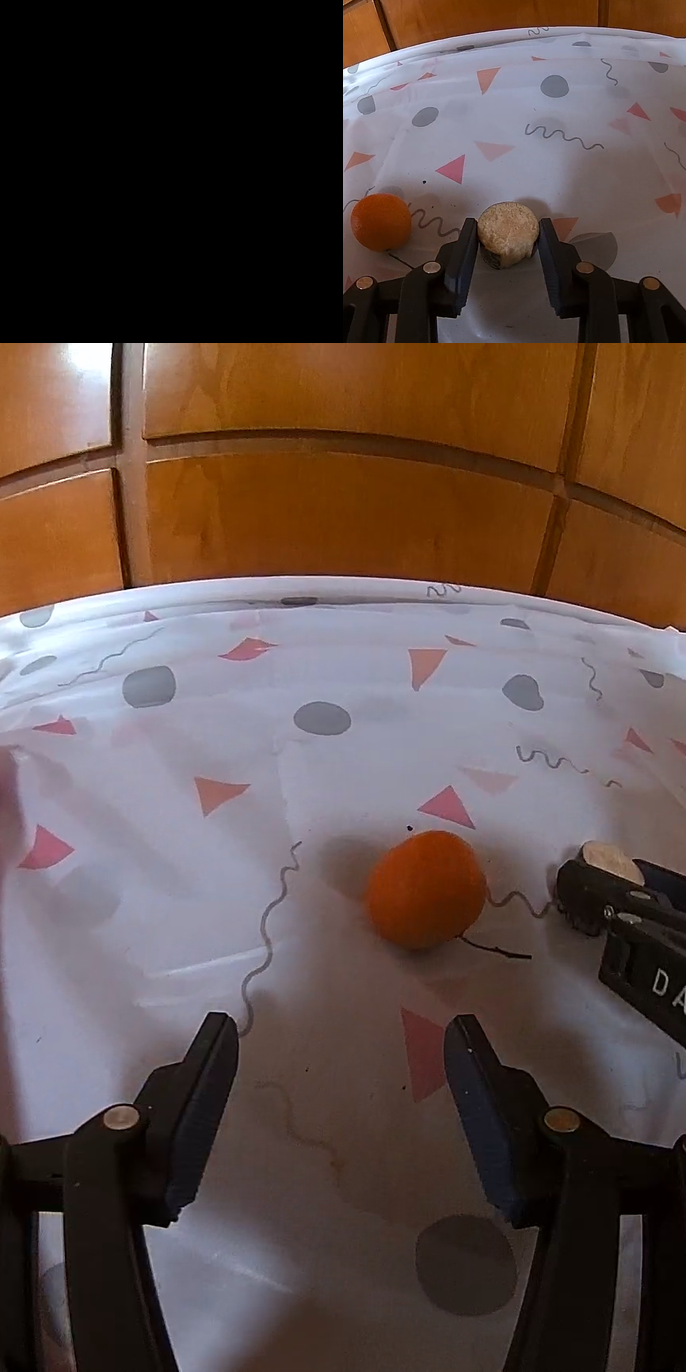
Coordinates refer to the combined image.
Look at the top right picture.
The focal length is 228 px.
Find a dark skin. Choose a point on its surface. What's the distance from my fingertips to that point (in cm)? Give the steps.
Where the fingertips would meet: pixel (508, 226), depth ~ 12.9 cm
Dark skin: pixel (507, 233), depth ~ 10.9 cm
Forward = object depth - fingertip depth = 10.9 - 12.9 = -2.0 cm
Right of the fingertips ~ -0.1 cm
Down from the fingertips ~ -0.2 cm
Straight-line distance = sqrt(forward**2 + right**2 + down**2) = sqrt((-2.0)**2 + (-0.1)**2 + (-0.2)**2) = 2.0 cm
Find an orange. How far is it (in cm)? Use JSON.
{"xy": [381, 226], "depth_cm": 11.6}
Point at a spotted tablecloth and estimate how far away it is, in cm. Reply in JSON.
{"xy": [586, 142], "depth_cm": 17.9}
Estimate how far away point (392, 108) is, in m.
0.247
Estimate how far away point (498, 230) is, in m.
0.110
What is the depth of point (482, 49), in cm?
32.7
